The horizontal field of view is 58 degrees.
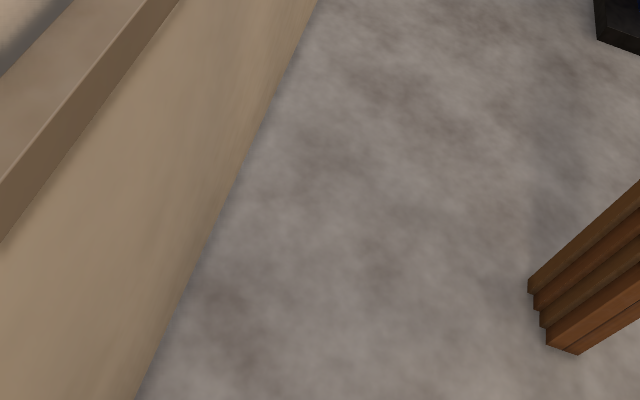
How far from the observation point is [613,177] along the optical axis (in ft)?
6.97

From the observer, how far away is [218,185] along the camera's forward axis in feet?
4.68

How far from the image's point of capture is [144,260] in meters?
0.92

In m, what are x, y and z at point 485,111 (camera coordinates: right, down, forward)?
(0.627, -0.335, 2.171)

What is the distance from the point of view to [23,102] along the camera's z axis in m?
0.40

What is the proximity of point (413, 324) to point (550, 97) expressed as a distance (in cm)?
125.8

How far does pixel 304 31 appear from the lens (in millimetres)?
2195

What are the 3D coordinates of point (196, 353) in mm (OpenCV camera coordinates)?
(-299, 372, 1389)

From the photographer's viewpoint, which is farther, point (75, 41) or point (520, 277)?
point (520, 277)

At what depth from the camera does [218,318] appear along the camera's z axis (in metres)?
1.45

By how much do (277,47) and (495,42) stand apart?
1.23 metres

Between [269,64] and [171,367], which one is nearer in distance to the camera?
[171,367]

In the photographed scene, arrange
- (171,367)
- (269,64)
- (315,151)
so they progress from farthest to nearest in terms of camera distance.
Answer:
(315,151) → (269,64) → (171,367)

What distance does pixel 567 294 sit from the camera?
1.57m

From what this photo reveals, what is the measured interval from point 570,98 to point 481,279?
1058mm

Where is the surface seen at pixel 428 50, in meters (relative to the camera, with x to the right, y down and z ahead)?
(0.437, -0.602, 2.309)

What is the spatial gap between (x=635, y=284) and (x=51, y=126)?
1334mm

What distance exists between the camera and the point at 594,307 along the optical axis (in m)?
1.46

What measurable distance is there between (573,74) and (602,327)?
1.33 metres

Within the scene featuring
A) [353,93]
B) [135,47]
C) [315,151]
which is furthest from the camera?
[353,93]

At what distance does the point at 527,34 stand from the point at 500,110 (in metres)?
0.57

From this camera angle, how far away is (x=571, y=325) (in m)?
1.53

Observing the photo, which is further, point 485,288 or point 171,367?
point 485,288
